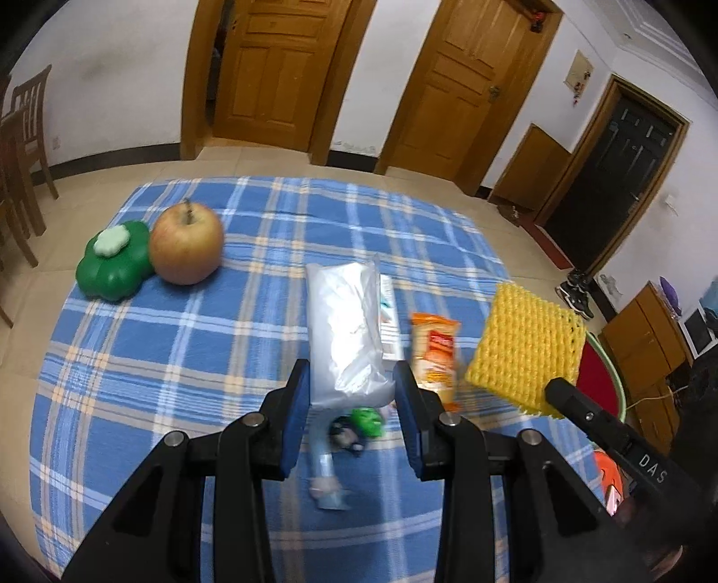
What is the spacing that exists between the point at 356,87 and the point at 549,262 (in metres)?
1.95

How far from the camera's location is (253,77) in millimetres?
1334

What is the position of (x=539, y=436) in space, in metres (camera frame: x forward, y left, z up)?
(0.062, -0.056, -0.042)

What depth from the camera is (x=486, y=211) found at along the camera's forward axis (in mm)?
2038

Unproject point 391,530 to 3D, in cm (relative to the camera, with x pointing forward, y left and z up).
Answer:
(12.9, -2.3, -15.1)

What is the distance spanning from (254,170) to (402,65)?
3.673 ft

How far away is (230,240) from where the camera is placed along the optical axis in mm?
256

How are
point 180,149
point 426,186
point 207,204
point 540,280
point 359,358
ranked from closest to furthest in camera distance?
point 359,358, point 207,204, point 180,149, point 540,280, point 426,186

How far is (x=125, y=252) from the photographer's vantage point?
177mm

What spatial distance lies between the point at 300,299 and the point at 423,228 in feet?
0.72

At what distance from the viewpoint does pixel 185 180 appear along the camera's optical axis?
0.30m

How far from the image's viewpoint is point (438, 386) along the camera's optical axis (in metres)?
0.19

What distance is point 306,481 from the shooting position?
0.463 ft

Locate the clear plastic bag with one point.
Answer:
(346, 323)

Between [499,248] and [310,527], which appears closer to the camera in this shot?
[310,527]

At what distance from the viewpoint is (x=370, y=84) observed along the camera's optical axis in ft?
4.26

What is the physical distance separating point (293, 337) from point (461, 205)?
2.07 metres

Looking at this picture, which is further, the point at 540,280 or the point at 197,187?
the point at 540,280
